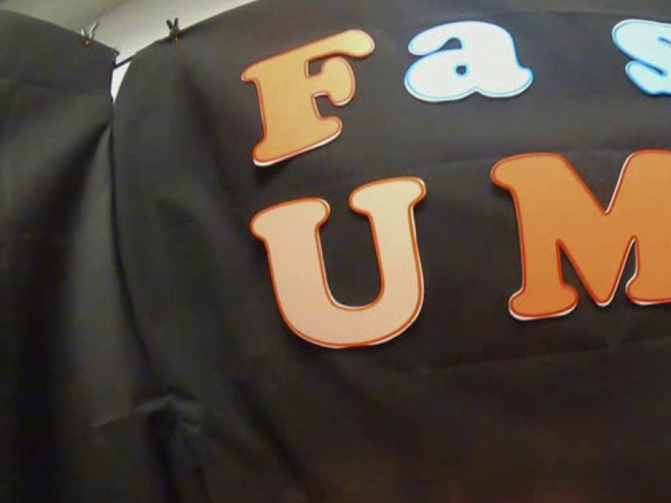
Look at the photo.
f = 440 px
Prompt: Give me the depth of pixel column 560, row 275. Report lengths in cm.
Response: ~68.6 cm

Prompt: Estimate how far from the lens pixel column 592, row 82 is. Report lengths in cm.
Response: ~70.4 cm

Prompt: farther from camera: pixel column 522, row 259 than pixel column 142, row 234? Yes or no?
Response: No

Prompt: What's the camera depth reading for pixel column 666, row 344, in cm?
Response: ~62.3 cm

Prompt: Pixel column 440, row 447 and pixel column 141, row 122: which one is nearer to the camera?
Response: Pixel column 440, row 447

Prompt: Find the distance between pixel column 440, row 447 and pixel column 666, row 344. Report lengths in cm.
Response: ~49.6 cm

